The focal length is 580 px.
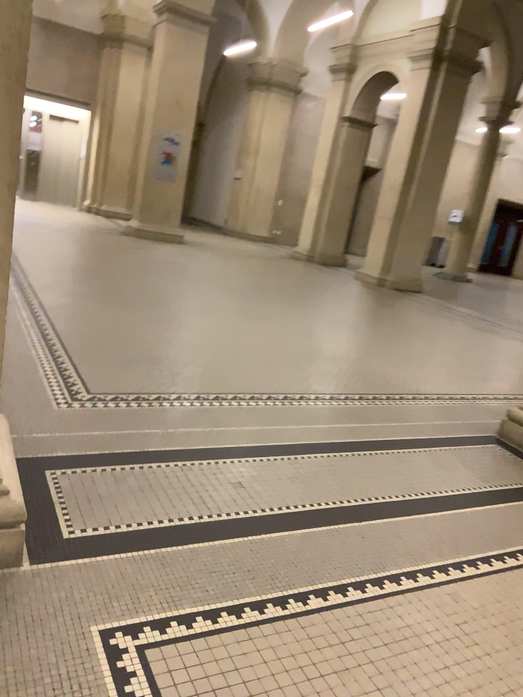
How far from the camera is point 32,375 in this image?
3.26 m

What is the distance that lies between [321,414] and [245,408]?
49cm

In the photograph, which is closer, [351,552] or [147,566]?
[147,566]

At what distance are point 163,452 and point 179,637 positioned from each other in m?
1.14

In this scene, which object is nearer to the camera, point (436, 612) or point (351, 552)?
point (436, 612)

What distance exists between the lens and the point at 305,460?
2.90 m

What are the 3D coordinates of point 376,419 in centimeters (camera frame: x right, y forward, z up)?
(72, 364, -49)

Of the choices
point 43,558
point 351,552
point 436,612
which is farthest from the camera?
point 351,552

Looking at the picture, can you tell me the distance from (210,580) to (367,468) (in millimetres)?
1302

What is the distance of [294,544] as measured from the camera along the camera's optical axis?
2164 mm

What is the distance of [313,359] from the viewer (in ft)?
15.4

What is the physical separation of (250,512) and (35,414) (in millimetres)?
1197

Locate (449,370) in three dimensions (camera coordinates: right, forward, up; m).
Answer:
(1.62, 4.97, -0.25)

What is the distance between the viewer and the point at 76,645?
1517 millimetres

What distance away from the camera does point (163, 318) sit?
498cm

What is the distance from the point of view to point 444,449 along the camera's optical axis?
3396 millimetres

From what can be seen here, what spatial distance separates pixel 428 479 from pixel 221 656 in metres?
1.67

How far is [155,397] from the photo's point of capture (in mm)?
3309

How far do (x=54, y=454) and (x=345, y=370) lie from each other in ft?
8.55

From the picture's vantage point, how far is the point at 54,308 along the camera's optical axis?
4676mm

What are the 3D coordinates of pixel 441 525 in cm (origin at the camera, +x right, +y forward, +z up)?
(78, 249, -79)

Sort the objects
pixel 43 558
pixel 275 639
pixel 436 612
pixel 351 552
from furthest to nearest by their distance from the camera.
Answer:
pixel 351 552
pixel 436 612
pixel 43 558
pixel 275 639
